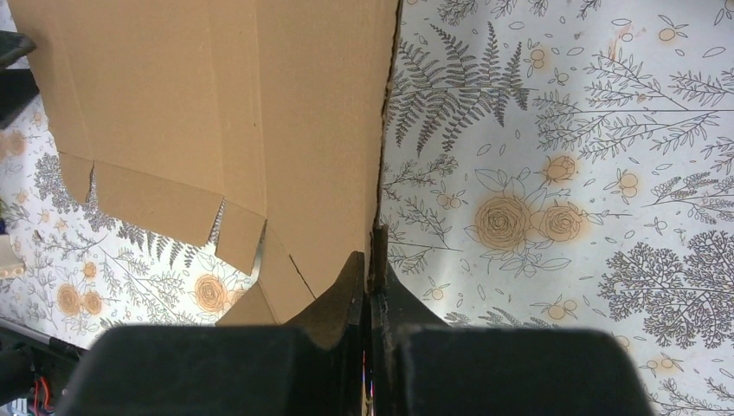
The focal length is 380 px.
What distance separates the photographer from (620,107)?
255 mm

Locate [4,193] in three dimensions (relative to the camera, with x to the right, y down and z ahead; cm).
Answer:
(-46.5, -2.4, 47.1)

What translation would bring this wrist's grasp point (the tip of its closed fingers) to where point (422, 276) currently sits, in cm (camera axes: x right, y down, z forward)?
(4.4, 3.4, 15.9)

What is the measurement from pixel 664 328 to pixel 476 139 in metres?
0.186

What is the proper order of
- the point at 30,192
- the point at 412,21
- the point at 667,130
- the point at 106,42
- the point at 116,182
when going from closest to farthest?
the point at 667,130 → the point at 412,21 → the point at 106,42 → the point at 116,182 → the point at 30,192

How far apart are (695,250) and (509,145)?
0.462ft

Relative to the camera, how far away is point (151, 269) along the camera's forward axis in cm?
40.3

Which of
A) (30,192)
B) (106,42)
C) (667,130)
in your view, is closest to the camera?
(667,130)

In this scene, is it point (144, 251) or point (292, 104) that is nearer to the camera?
point (292, 104)

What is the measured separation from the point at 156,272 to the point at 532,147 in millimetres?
389

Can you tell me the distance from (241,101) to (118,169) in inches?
6.99

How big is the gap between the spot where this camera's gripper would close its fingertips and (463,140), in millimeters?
175

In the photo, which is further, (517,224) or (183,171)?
(183,171)

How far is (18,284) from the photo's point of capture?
0.478m

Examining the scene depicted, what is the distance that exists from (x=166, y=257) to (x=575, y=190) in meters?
0.390

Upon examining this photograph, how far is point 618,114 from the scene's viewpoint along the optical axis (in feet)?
0.840

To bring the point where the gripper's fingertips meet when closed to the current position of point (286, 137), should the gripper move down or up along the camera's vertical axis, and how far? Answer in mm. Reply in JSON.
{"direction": "up", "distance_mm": 80}

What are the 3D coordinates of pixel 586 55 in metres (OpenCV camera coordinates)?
(0.151, -0.110, 0.259)

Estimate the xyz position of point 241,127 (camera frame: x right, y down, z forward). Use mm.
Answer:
(-115, -75, 333)

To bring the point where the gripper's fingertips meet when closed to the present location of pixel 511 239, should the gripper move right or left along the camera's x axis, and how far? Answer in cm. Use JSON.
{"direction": "right", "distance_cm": 10.8}

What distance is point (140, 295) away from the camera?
411 millimetres

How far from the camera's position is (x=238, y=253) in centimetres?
36.1

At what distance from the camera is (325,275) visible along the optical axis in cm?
32.0

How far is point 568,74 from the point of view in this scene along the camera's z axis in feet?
0.864

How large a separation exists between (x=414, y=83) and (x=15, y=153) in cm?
50.2

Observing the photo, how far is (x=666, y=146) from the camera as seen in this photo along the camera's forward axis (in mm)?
249
